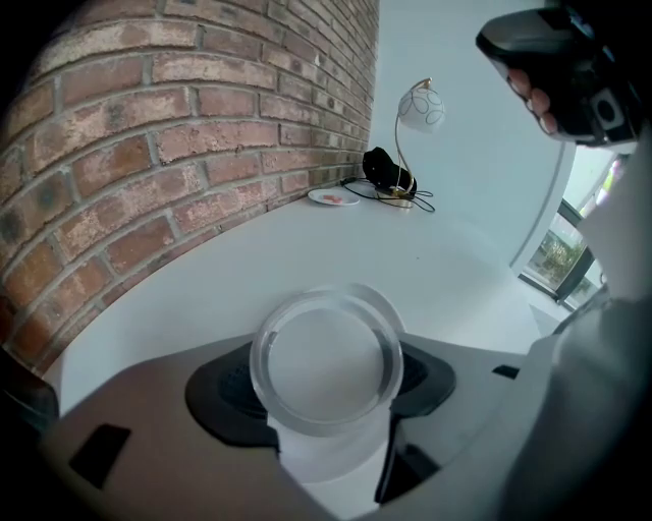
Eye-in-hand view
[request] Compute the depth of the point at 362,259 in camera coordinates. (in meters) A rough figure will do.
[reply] About 0.23 meters
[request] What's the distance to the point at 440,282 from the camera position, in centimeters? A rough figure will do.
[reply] About 20 centimeters
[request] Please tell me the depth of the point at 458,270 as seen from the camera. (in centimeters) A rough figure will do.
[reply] About 23 centimeters
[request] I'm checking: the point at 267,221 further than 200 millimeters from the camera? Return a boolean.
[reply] True
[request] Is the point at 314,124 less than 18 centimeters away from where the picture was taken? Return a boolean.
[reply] False
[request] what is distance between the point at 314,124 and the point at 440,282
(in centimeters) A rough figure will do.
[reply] About 48 centimeters
